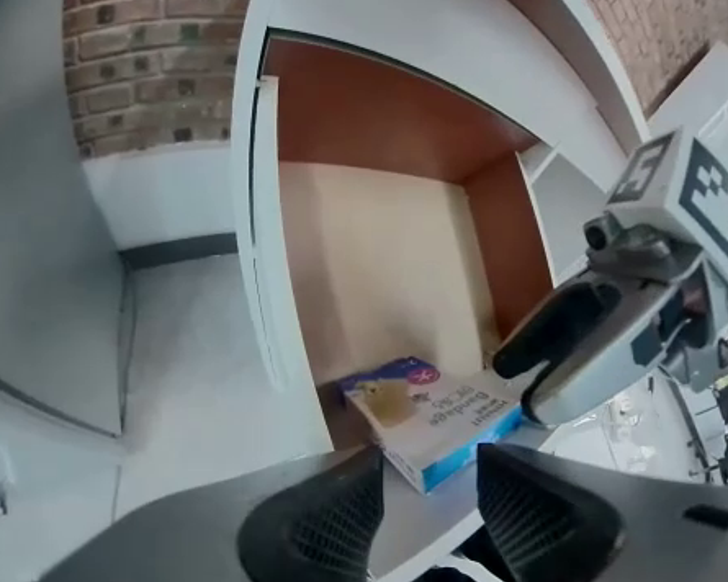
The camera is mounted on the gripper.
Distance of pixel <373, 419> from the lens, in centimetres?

I'd estimate 15.4 centimetres.

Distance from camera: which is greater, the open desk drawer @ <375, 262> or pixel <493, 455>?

The open desk drawer @ <375, 262> is further.

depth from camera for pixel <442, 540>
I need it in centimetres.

Somewhere near 7.1 centimetres.

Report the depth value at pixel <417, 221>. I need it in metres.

Maybe 0.298 metres.

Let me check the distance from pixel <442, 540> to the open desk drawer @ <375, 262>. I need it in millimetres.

Close to 238 millimetres.

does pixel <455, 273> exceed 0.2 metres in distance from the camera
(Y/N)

Y

